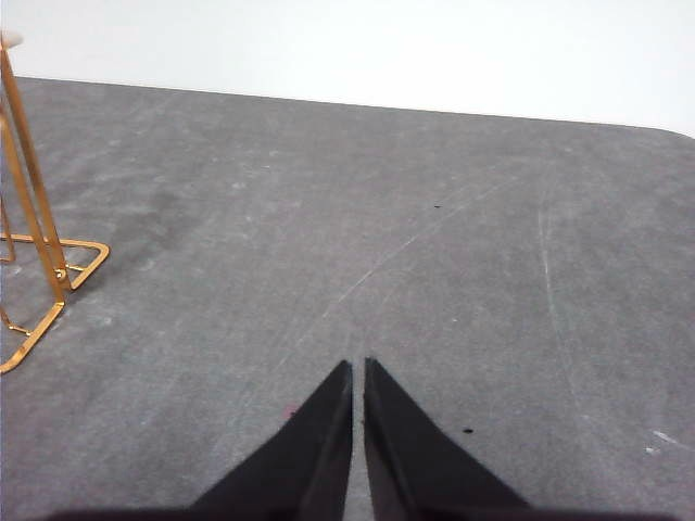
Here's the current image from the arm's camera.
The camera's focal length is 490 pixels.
(1) Estimate the camera's range to the point at x=455, y=486.
Solution: Roughly 3 in from the viewpoint.
(2) Estimate how far the point at x=115, y=450 lies from the point at x=78, y=503 in the physical scene.
Solution: About 1 in.
(3) Could you estimate how much farther the point at x=329, y=219 is from the camera than the point at x=115, y=450?
Solution: Estimated 7 in.
